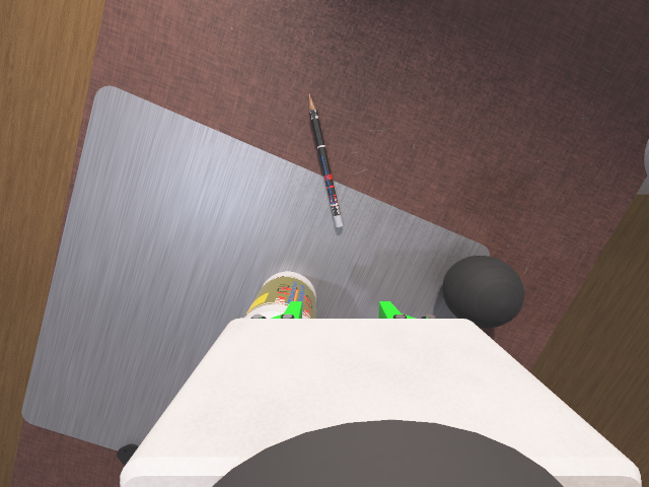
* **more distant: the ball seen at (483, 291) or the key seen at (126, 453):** The key.
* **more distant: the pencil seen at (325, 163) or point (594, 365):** Point (594, 365).
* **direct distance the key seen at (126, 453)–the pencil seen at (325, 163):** 406 millimetres.
